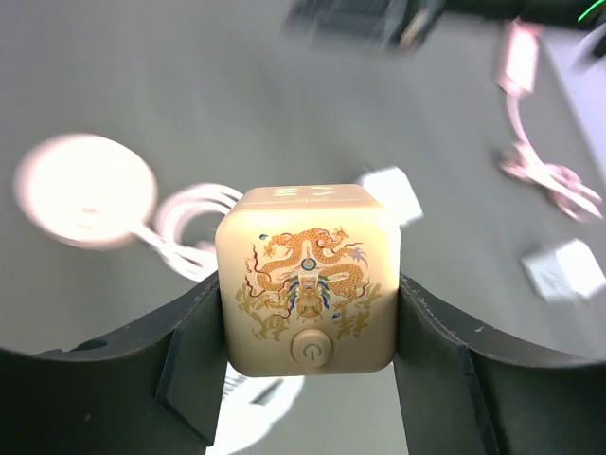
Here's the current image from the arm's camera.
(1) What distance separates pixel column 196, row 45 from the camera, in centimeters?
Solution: 44.7cm
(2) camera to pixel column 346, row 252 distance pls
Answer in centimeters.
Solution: 11.0cm
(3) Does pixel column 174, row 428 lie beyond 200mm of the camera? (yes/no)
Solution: No
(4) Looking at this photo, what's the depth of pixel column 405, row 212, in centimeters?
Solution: 41.8cm
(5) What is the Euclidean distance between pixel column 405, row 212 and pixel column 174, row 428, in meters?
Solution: 0.369m
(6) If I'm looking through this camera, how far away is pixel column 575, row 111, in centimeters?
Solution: 72.6cm
